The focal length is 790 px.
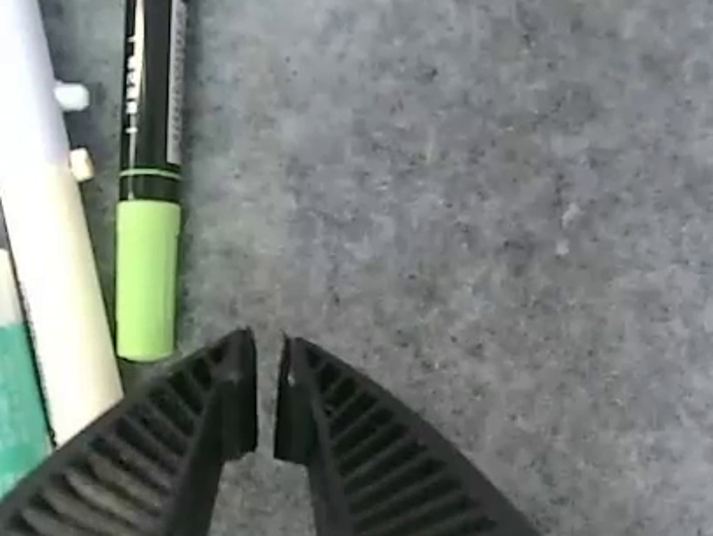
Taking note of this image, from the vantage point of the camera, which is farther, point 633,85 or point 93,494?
point 633,85

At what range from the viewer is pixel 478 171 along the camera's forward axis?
13.9cm

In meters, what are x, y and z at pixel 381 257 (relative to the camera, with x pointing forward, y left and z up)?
(0.136, -0.004, 0.002)

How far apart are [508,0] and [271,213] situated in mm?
57

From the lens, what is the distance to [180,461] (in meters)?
0.10

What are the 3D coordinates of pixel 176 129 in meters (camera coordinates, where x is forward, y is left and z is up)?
(0.126, 0.029, 0.022)

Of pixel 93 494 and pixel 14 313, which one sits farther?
pixel 14 313

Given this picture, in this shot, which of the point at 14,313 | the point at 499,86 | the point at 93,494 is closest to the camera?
the point at 93,494

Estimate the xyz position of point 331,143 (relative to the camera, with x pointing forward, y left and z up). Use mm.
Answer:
(135, 4, 22)

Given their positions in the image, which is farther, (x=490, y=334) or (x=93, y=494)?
(x=490, y=334)

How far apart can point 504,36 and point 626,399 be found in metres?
0.07

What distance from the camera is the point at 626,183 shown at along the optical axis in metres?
0.14

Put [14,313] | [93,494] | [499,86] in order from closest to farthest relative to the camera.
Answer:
[93,494]
[14,313]
[499,86]

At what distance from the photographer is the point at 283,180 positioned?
134 millimetres

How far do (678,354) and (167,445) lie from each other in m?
0.09

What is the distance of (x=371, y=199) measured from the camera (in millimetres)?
136

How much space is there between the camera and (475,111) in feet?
0.46

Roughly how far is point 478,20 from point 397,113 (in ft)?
0.07

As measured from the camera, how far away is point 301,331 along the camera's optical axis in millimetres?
133

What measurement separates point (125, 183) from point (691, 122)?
100mm

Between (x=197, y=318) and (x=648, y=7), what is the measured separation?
9.8cm

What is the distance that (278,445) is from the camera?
12.0 cm

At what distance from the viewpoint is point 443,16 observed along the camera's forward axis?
0.14 m
